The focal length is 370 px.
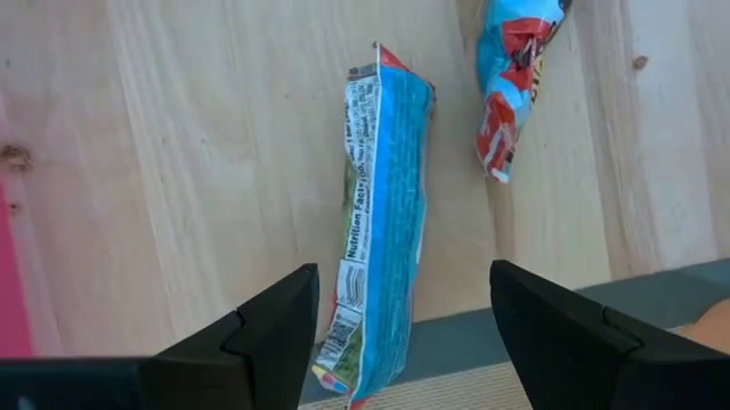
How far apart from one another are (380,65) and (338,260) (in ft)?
0.254

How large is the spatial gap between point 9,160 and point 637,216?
26.2 centimetres

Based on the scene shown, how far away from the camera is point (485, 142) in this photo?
0.434 feet

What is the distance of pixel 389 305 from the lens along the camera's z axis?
0.136 meters

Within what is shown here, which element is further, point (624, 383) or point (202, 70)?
point (202, 70)

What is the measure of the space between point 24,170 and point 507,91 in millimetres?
190

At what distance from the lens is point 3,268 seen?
144mm

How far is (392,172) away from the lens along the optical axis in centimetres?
12.9

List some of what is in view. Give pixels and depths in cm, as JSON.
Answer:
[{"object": "wrapper", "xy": [380, 228], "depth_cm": 12.9}]

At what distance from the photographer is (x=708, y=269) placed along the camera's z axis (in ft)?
0.509

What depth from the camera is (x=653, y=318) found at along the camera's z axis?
15.6 cm

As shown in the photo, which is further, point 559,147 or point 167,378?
point 559,147

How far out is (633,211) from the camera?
154 mm

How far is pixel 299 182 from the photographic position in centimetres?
15.2

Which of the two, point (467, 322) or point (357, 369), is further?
point (467, 322)

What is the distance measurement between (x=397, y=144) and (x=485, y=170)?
45mm

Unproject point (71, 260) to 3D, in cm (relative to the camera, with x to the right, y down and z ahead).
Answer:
(-12.4, 2.1, 15.3)

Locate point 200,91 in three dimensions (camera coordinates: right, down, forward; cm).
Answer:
(-6.9, -4.8, 15.0)
